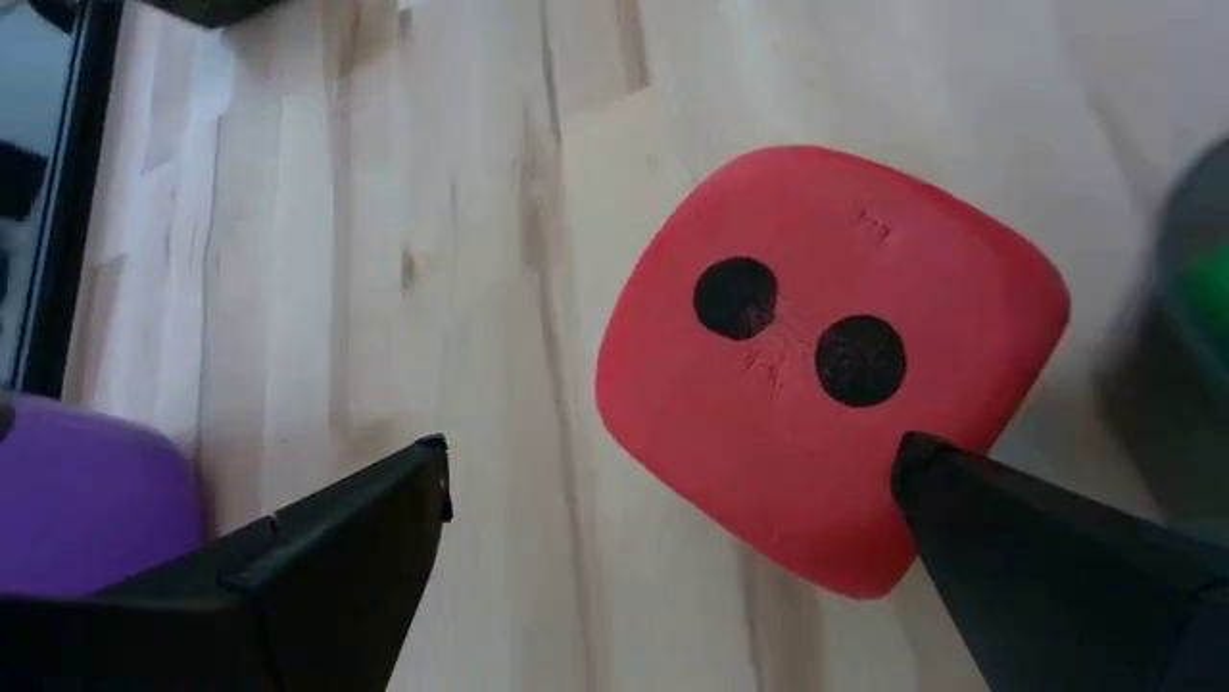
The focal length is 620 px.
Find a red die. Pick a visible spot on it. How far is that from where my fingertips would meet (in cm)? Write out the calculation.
Where the fingertips would meet: pixel (678, 460), depth ≈ 11.0 cm
Red die: pixel (838, 318), depth ≈ 11.6 cm
Ahead = object depth - fingertip depth = 11.6 - 11.0 = 0.6 cm
Right of the fingertips ≈ 3.1 cm
Down from the fingertips ≈ -2.5 cm
Straight-line distance = √(ahead² + right² + down²) = √(0.6² + 3.1² + (-2.5)²) = 4.0 cm
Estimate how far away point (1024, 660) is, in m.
0.078
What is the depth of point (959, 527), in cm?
9.0
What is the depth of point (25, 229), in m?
0.416
